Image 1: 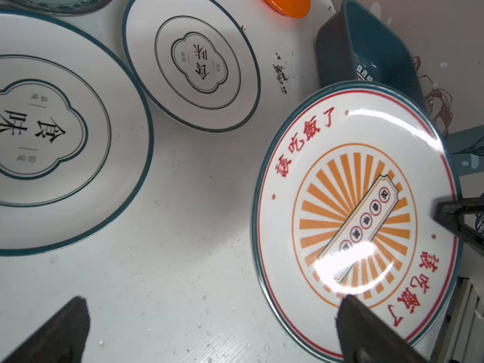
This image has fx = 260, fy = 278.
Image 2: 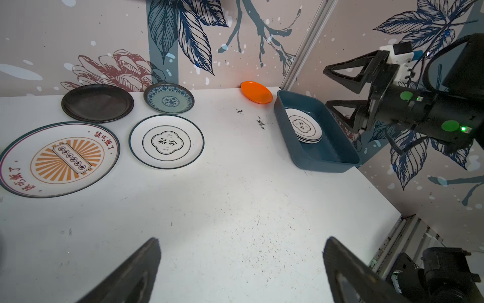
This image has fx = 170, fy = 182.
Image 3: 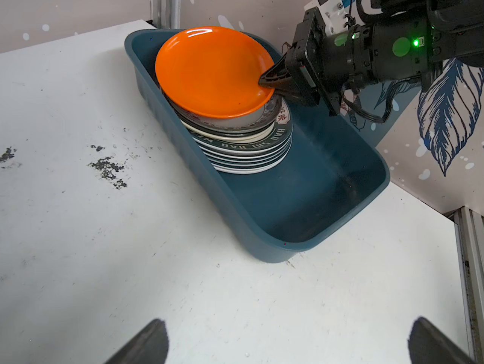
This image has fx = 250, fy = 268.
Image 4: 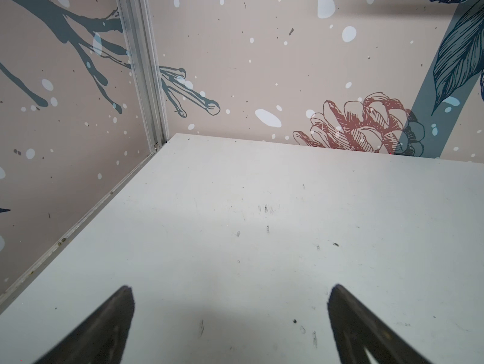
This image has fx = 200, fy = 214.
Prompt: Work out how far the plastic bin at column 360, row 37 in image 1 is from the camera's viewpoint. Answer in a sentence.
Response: The image puts the plastic bin at column 360, row 37 in image 1 at a depth of 530 millimetres.

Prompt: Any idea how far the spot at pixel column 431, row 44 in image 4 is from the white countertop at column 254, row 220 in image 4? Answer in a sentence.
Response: The distance of the spot at pixel column 431, row 44 in image 4 from the white countertop at column 254, row 220 in image 4 is about 422 millimetres.

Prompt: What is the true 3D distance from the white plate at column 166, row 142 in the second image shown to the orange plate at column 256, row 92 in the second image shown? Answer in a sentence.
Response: The straight-line distance between the white plate at column 166, row 142 in the second image shown and the orange plate at column 256, row 92 in the second image shown is 466 millimetres.

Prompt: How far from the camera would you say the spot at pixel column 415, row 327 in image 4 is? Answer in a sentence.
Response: Relative to the camera, the spot at pixel column 415, row 327 in image 4 sits at a depth of 196 millimetres.

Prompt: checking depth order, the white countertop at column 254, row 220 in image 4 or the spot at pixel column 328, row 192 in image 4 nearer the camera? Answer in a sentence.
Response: In the comparison between the white countertop at column 254, row 220 in image 4 and the spot at pixel column 328, row 192 in image 4, the closer to the camera is the white countertop at column 254, row 220 in image 4.

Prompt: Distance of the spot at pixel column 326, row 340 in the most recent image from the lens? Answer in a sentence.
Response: Measured from the camera, the spot at pixel column 326, row 340 in the most recent image is 182 millimetres away.

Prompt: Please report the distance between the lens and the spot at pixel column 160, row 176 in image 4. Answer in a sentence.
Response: The spot at pixel column 160, row 176 in image 4 lies at roughly 353 millimetres from the camera.

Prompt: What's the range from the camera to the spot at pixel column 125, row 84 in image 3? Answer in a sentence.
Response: The spot at pixel column 125, row 84 in image 3 has a depth from the camera of 412 millimetres.

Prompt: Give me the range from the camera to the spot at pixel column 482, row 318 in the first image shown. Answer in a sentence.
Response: The depth of the spot at pixel column 482, row 318 in the first image shown is 649 millimetres.

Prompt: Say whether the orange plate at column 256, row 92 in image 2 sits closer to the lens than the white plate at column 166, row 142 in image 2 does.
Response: no

